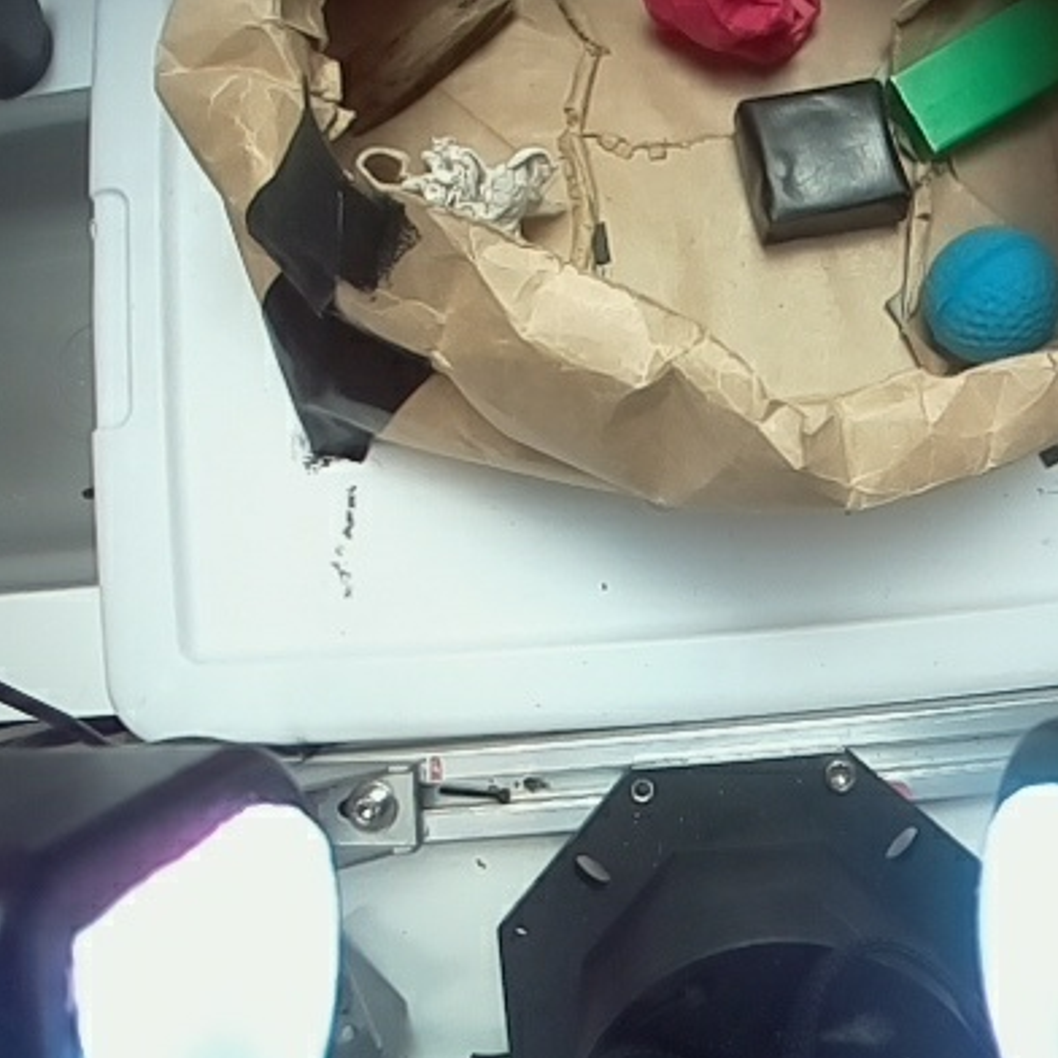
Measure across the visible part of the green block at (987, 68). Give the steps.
True size ≈ 2.8 cm
Endpoints: (967, 34), (1013, 110)
Size in the image = sqrt((1013 - 967)^2 + (110 - 34)^2) = 89 px
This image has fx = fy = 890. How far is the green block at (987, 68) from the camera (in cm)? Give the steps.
Depth = focal length * true size / size in the image = 890 * 2.8 / 89 = 28.0 cm
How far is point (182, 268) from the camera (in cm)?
30.1
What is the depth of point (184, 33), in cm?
20.7
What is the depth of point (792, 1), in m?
0.278
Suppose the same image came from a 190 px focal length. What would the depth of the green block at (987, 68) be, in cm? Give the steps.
Depth = focal length * true size / size in the image = 190 * 2.8 / 89 = 6.0 cm
